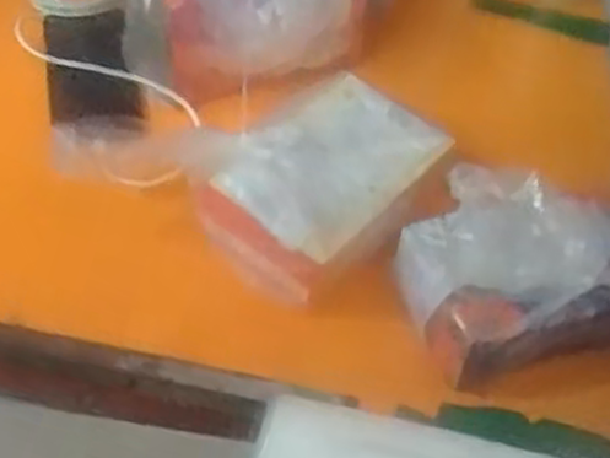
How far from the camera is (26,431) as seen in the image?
2.165ft

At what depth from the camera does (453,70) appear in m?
0.99

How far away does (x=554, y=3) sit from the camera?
972 millimetres

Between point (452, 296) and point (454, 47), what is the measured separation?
40.0 centimetres

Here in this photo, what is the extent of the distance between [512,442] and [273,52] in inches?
14.90

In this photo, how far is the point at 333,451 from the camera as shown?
0.63 meters

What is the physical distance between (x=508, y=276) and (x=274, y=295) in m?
0.17

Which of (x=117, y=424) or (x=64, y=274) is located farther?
(x=64, y=274)

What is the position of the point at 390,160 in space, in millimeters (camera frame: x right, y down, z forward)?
(67, -54, 756)

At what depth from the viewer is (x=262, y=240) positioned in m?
0.72

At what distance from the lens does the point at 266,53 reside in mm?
834

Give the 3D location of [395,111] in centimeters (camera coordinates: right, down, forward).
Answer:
(7.4, -9.6, 79.4)

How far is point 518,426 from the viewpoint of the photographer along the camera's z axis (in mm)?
677

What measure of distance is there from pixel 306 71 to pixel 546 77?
263 millimetres

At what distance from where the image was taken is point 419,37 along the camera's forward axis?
1002mm

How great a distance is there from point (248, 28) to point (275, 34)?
0.02m

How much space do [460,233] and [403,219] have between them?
4.8 centimetres

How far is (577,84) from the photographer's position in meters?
0.95

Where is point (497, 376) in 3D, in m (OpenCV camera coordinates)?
(0.136, 0.102, 0.694)
